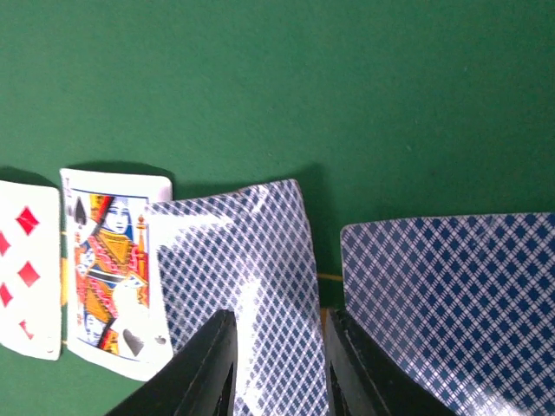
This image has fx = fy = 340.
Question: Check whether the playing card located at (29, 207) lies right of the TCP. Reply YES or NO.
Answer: NO

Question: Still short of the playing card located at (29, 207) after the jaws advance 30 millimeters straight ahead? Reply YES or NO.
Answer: YES

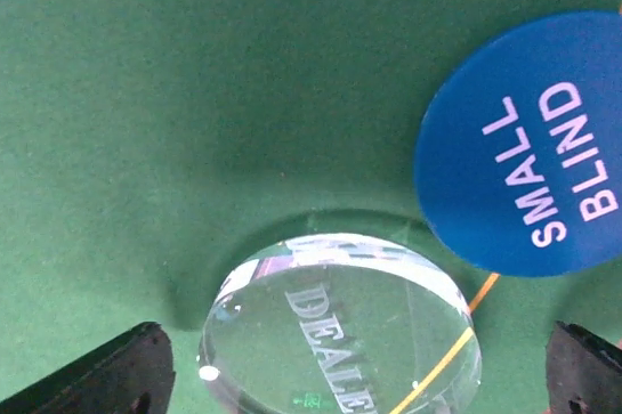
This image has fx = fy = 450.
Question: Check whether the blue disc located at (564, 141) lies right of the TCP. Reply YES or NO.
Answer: YES

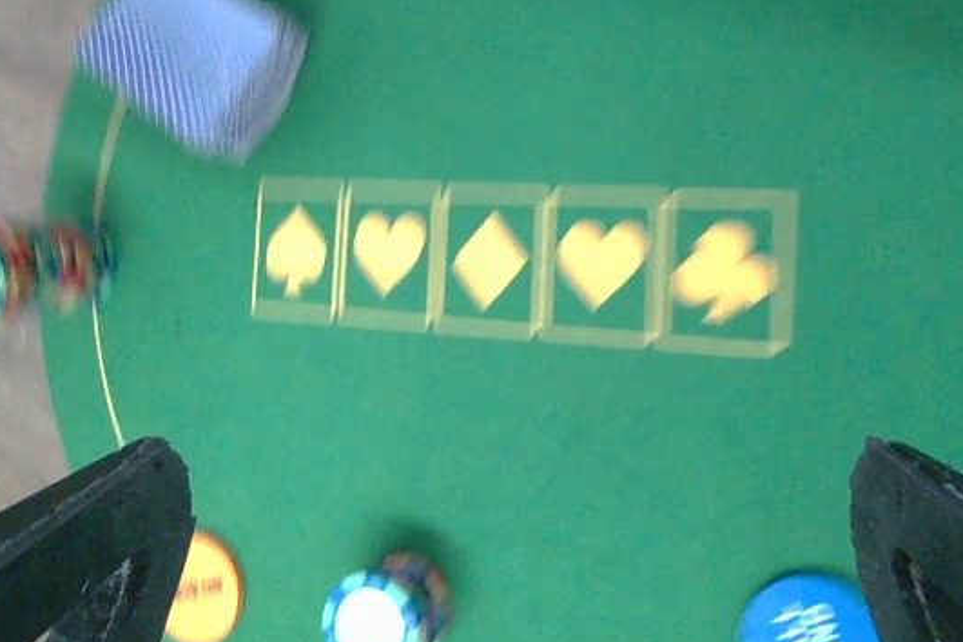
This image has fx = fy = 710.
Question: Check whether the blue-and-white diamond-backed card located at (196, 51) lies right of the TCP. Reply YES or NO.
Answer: NO

